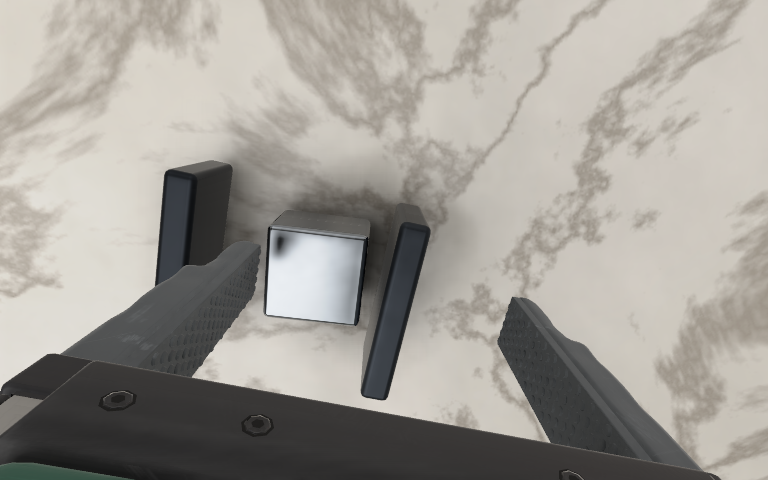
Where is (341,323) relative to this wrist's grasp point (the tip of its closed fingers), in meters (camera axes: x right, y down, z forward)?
(-0.022, 0.019, 0.032)

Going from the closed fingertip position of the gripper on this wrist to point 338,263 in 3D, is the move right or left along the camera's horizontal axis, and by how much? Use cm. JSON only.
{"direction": "left", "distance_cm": 2.2}

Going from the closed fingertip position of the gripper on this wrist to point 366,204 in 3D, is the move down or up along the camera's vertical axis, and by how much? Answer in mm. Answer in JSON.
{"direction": "up", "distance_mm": 45}

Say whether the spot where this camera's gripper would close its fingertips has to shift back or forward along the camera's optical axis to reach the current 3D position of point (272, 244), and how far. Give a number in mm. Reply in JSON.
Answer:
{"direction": "forward", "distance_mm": 20}

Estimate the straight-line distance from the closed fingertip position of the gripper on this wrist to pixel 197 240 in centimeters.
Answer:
8.9

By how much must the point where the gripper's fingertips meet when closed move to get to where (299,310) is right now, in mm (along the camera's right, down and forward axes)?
(-43, 12, 30)

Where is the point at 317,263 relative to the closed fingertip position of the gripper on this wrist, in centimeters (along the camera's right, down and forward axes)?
(-3.3, -1.3, 2.3)

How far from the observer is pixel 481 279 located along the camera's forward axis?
0.253 metres

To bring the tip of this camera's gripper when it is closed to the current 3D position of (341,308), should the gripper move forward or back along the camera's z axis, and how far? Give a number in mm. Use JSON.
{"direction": "forward", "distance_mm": 30}

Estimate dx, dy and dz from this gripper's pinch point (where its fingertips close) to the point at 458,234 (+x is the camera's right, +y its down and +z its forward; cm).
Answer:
(4.4, -2.8, 6.2)

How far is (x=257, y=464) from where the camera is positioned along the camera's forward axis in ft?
0.185

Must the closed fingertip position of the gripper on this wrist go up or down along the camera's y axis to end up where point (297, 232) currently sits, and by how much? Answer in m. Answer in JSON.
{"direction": "up", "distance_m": 0.028}

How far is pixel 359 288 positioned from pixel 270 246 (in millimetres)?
49

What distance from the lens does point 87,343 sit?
3.52 inches

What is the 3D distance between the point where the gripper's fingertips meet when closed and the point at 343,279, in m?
0.033

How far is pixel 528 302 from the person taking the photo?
0.584 feet

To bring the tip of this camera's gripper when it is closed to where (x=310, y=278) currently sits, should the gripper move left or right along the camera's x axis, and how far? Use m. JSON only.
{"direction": "left", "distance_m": 0.036}

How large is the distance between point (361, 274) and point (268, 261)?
46 mm

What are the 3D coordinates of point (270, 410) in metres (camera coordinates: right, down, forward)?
(-0.018, 0.027, 0.067)

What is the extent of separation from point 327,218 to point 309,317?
0.177 feet
